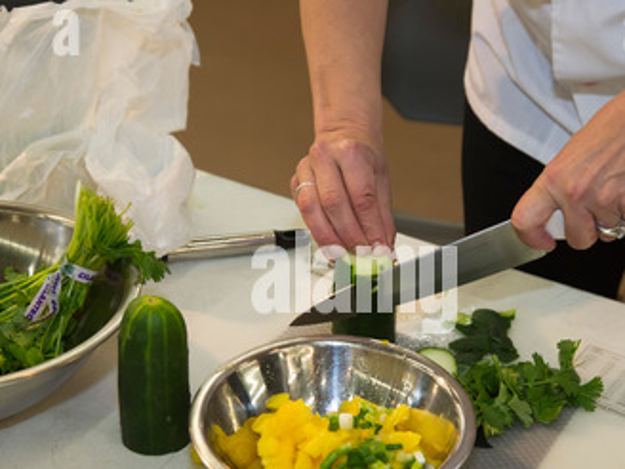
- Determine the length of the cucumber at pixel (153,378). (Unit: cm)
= 11.0
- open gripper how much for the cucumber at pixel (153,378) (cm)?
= 4.8
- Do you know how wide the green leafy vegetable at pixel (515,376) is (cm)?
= 9.0
